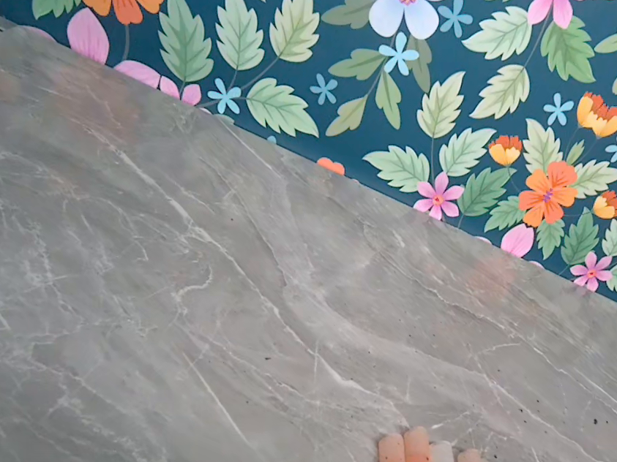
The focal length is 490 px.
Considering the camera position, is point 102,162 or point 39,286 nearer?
point 39,286

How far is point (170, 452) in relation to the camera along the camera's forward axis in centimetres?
24.9

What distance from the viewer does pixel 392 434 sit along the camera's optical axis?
0.972 feet

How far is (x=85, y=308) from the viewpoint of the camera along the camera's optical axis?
0.996 feet

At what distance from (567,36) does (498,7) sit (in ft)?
0.26

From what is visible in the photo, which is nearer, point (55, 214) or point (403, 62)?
point (55, 214)

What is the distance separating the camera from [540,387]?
38.1cm

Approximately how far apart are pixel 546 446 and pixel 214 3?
0.48 m

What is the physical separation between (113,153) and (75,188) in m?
0.06

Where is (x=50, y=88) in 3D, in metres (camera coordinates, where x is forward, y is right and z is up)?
(0.468, -0.194, 0.102)

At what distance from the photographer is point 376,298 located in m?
0.40

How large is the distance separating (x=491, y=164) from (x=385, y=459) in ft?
1.30

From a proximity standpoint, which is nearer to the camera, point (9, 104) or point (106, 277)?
point (106, 277)

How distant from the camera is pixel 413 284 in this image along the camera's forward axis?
0.44 m

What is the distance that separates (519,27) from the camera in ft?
1.63

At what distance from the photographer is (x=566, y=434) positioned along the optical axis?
34.4cm

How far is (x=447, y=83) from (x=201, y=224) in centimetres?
30.1

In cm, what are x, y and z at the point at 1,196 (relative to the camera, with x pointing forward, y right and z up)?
(35.3, -17.5, 1.6)

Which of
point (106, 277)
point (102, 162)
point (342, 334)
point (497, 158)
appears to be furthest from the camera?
point (497, 158)

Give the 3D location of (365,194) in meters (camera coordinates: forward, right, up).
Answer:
(0.536, 0.065, 0.035)

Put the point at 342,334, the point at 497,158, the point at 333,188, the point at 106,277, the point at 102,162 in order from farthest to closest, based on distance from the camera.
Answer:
the point at 497,158
the point at 333,188
the point at 102,162
the point at 342,334
the point at 106,277

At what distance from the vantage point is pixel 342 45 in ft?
1.74

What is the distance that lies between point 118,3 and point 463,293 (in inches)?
16.30
